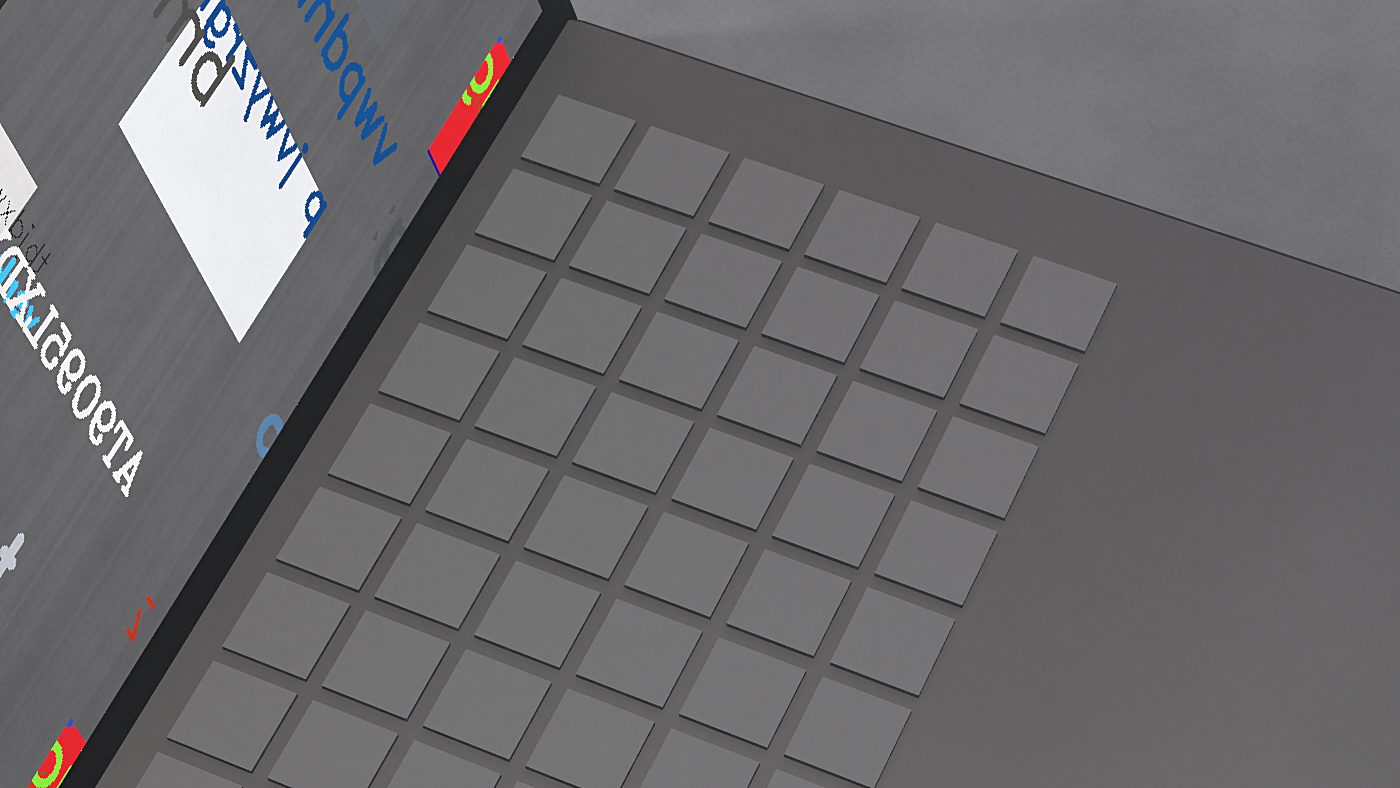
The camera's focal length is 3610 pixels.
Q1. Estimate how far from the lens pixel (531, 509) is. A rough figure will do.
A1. approx. 24 inches

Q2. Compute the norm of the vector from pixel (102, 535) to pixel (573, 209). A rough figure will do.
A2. approx. 5 inches

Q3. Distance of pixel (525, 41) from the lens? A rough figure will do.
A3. approx. 26 inches

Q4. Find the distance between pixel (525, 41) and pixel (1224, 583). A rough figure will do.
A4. approx. 7 inches

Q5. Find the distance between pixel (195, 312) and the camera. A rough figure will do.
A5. approx. 23 inches

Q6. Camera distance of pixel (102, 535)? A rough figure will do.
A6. approx. 23 inches

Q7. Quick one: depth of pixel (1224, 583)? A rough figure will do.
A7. approx. 24 inches

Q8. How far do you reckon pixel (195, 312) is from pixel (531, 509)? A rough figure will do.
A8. approx. 3 inches

